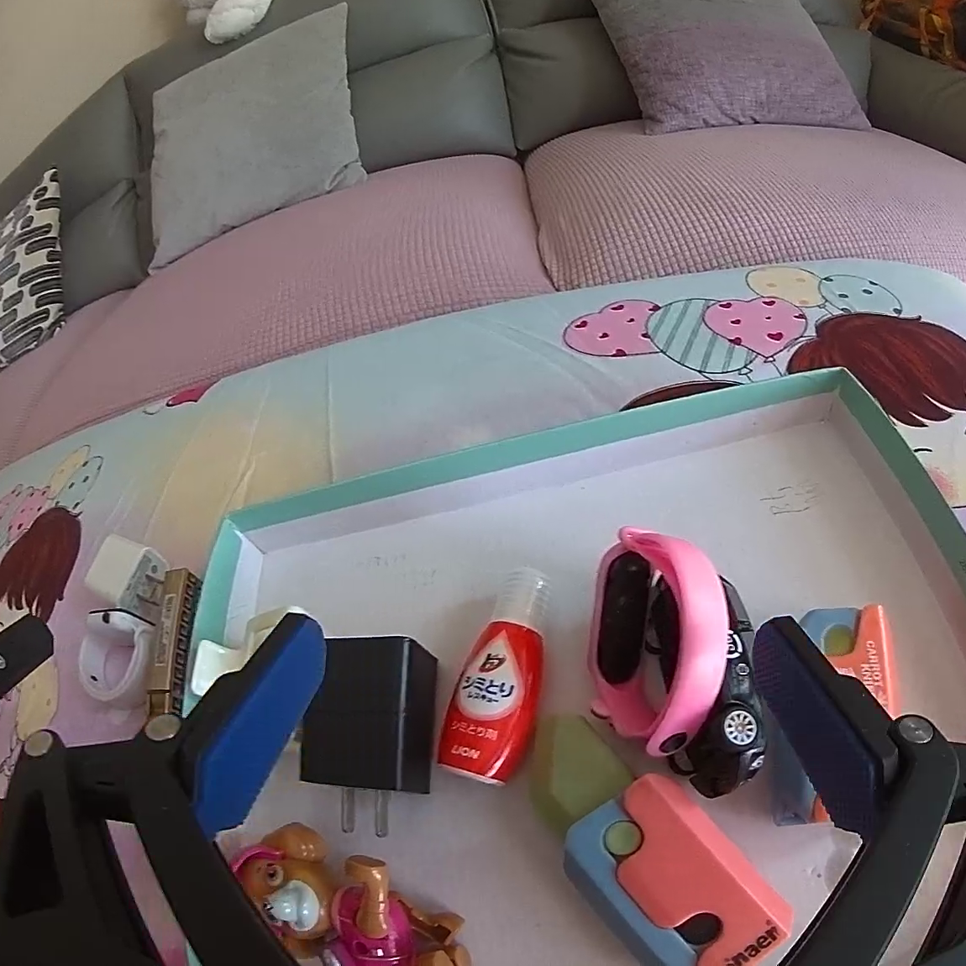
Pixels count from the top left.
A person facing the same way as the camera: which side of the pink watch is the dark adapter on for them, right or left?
left
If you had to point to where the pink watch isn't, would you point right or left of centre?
left
